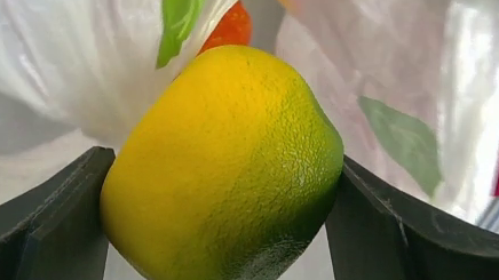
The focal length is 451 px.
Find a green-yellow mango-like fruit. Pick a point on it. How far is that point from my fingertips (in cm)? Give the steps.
Where the fingertips would meet: at (218, 161), depth ≈ 14.9 cm
Green-yellow mango-like fruit: at (222, 172), depth ≈ 10.5 cm
Ahead = object depth - fingertip depth = 10.5 - 14.9 = -4.4 cm
Right of the fingertips ≈ 0.2 cm
Down from the fingertips ≈ -0.3 cm
Total distance = √(ahead² + right² + down²) = √((-4.4)² + 0.2² + (-0.3)²) = 4.4 cm
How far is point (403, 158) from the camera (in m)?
0.167
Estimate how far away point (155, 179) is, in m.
0.108
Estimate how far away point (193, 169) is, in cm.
10.6
